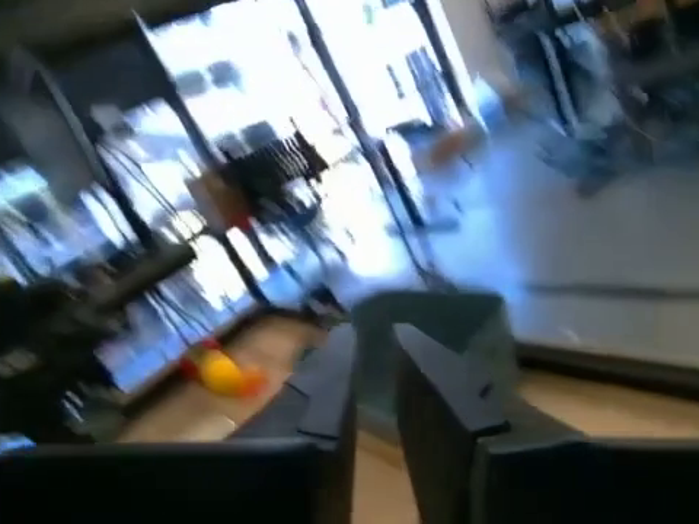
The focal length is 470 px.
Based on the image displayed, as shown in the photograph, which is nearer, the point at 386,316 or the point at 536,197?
the point at 386,316

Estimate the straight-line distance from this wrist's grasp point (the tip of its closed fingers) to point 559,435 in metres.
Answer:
0.054

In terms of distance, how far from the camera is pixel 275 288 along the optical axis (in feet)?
13.044

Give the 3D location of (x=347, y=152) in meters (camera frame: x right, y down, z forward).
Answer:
(-0.021, -0.899, 3.867)

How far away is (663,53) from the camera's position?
2.642 metres

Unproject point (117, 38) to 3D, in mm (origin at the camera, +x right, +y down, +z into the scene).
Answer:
(-1449, -1393, 2878)

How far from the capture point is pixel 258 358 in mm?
709

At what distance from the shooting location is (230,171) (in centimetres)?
210.9

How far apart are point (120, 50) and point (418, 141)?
2529 mm

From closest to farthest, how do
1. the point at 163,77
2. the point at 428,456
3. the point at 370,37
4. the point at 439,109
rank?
the point at 428,456
the point at 163,77
the point at 370,37
the point at 439,109

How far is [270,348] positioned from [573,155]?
3604mm

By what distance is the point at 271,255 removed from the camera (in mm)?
4039

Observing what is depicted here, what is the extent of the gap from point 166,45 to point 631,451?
3552 millimetres

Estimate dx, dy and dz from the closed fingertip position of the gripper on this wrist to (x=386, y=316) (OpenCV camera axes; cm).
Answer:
(3.3, 4.2, 41.6)

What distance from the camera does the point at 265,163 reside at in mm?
2220

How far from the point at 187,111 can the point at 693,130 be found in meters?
3.102

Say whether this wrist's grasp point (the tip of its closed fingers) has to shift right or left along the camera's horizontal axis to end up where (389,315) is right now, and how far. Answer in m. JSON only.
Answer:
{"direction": "right", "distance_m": 0.036}

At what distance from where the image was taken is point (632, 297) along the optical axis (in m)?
1.903

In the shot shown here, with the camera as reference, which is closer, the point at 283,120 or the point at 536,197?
the point at 536,197

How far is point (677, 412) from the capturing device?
0.328 meters

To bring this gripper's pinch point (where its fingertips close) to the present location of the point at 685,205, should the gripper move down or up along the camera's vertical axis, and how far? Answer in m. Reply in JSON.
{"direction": "up", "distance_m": 0.293}

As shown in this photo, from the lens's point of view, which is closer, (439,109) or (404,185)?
(404,185)

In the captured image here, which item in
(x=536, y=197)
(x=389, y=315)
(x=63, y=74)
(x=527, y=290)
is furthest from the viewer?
(x=536, y=197)

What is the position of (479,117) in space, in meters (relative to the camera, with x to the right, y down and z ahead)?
(1.210, -1.351, 4.431)

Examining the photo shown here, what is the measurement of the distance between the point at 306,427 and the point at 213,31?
3656 millimetres

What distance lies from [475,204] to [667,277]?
1882 millimetres

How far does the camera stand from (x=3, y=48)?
257.7 centimetres
